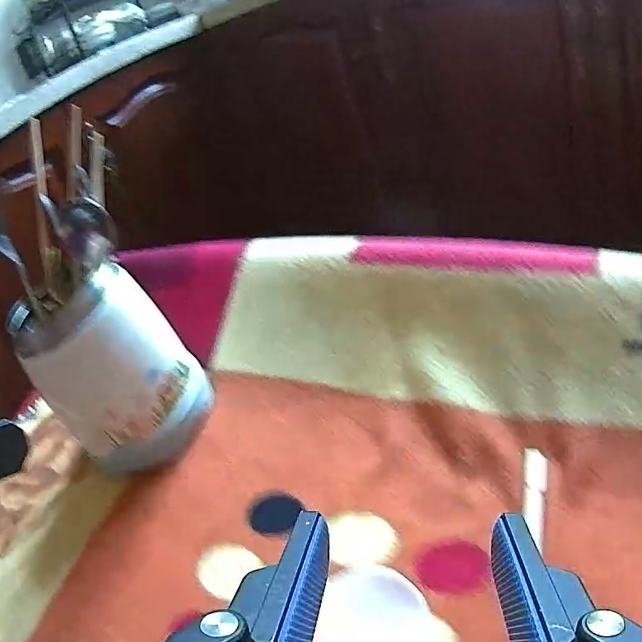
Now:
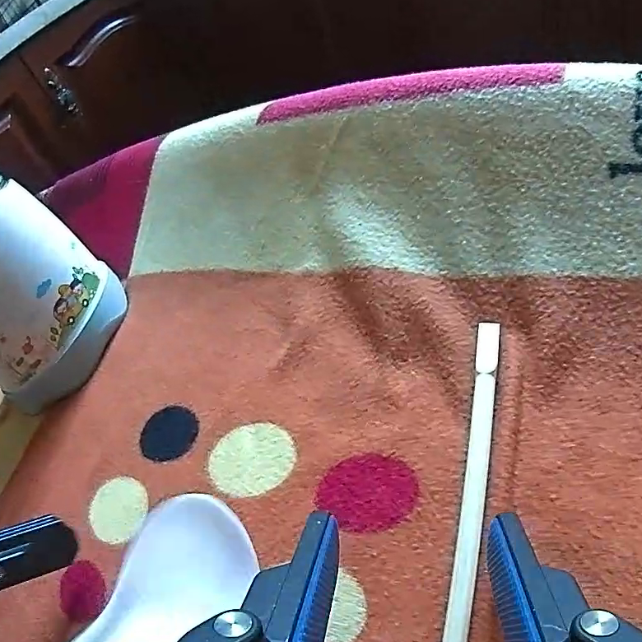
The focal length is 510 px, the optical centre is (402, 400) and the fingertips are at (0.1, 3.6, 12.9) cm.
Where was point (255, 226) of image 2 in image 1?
[343, 352]
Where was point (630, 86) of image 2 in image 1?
out of view
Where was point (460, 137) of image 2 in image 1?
[519, 309]
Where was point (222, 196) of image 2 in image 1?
[311, 319]
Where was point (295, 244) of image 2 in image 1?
[381, 374]
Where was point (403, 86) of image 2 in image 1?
[477, 258]
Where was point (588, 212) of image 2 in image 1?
[609, 378]
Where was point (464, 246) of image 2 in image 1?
[519, 395]
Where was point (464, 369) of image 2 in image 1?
[518, 484]
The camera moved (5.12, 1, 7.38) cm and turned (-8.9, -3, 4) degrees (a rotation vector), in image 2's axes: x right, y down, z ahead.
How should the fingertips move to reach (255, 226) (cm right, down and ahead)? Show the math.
Same point in image 1: (343, 352)
Lens distortion: too large to triangulate
Depth ≈ 24.3 cm
Right of the camera ≈ -7.5 cm
Down from the camera ≈ -8.9 cm
Offset = (right, down, depth) − fingertips = (-7.5, -8.9, 24.3) − (0.1, 3.6, 12.9) = (-7.6, -12.5, 11.4) cm
Would the fingertips close on that exact spot? no
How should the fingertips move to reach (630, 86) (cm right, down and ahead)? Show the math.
Same point in image 1: out of view, so can't triangulate
Depth ≈ 15.6 cm
Right of the camera ≈ 8.9 cm
Down from the camera ≈ -12.3 cm
Offset = (right, down, depth) − fingertips = (8.9, -12.3, 15.6) − (0.1, 3.6, 12.9) = (8.8, -15.9, 2.7) cm
Would the fingertips close on that exact spot? no
